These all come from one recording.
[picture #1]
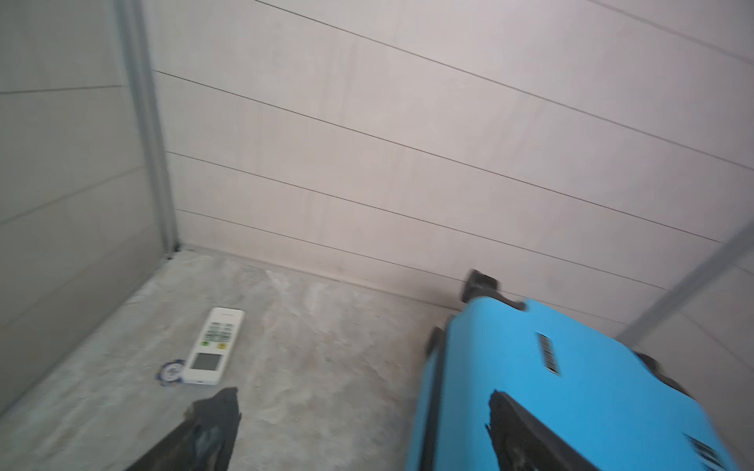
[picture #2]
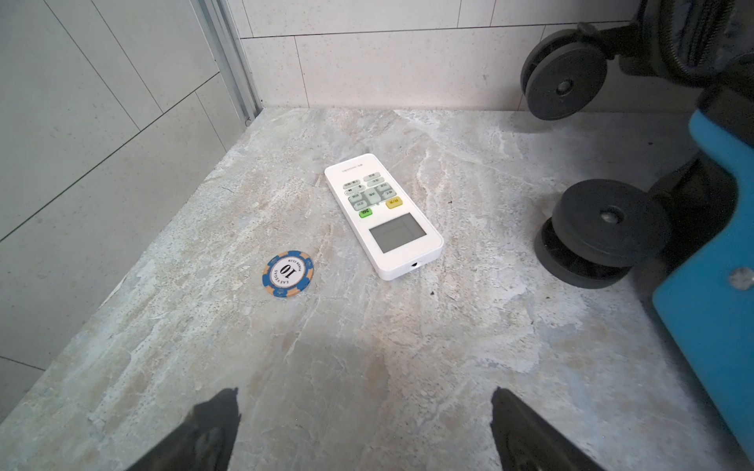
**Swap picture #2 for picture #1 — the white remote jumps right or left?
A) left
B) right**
A) left

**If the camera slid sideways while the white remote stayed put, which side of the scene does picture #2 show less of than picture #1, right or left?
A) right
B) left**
A) right

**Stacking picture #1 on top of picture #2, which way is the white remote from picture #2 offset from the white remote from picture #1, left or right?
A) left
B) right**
B) right

